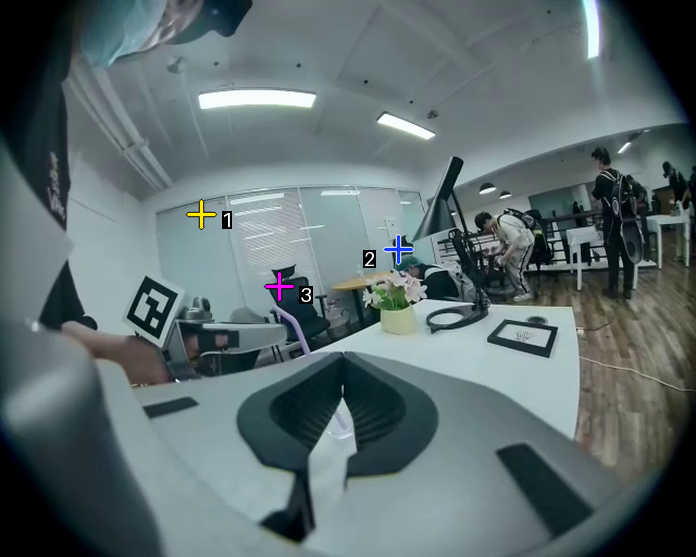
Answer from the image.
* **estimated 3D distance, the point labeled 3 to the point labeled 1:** 1.55 m
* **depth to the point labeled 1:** 1.79 m
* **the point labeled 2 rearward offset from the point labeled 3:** 0.65 m
